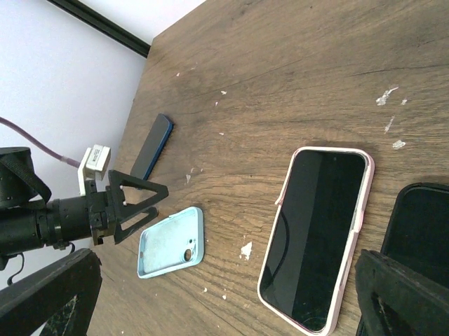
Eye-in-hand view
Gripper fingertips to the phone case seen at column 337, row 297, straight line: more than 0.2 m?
no
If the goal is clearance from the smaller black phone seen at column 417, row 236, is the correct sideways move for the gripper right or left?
left
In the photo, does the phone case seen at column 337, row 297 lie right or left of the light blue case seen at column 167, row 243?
right
